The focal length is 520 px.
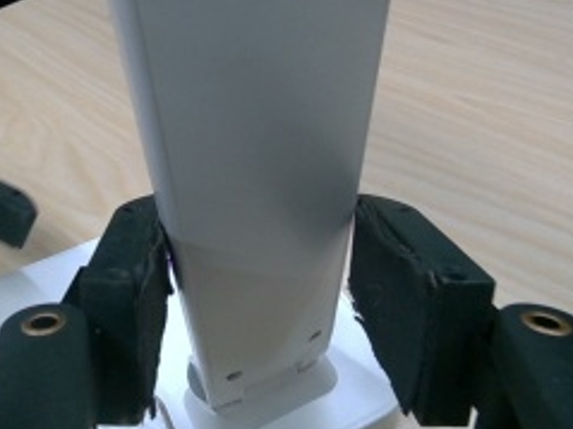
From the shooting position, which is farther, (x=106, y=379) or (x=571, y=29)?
(x=571, y=29)

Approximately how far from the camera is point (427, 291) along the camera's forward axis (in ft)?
0.25

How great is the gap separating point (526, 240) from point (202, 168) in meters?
0.19

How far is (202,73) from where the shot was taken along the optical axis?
68 mm

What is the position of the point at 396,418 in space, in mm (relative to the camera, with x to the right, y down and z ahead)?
(34, 65, 173)

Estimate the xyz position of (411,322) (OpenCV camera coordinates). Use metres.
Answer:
(0.018, 0.016, 0.082)

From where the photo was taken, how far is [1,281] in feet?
0.67

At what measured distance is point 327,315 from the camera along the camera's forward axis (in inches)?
5.20

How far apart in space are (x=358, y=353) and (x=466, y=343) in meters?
0.10

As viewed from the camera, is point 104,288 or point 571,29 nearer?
point 104,288

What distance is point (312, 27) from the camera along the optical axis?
7.0 cm

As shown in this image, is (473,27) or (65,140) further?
(473,27)

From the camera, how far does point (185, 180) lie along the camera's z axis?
78 millimetres

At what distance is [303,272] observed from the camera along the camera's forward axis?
0.11 m

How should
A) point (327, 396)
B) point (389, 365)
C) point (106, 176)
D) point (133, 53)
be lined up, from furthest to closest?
1. point (106, 176)
2. point (327, 396)
3. point (389, 365)
4. point (133, 53)

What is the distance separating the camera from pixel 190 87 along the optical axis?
0.225ft

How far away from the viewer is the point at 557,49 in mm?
343

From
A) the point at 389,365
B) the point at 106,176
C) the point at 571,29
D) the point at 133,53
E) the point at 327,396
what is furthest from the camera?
the point at 571,29

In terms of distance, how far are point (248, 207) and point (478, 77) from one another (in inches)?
10.82

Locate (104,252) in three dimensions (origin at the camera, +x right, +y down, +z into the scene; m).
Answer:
(-0.028, 0.006, 0.077)

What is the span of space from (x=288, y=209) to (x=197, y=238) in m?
0.02

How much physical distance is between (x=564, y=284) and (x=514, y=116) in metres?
0.11
